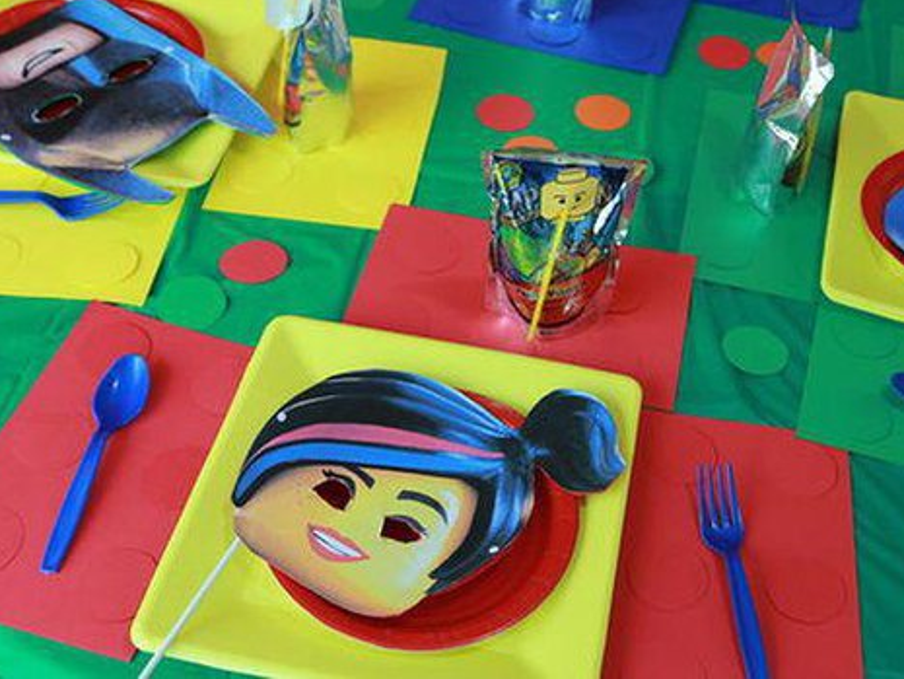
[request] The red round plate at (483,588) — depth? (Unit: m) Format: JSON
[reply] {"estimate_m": 1.10}
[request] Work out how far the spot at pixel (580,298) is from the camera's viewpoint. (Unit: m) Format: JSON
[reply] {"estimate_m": 1.24}
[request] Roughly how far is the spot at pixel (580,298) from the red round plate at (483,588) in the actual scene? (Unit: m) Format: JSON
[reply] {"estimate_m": 0.21}
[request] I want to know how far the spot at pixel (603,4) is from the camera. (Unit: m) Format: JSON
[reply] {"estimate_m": 1.50}
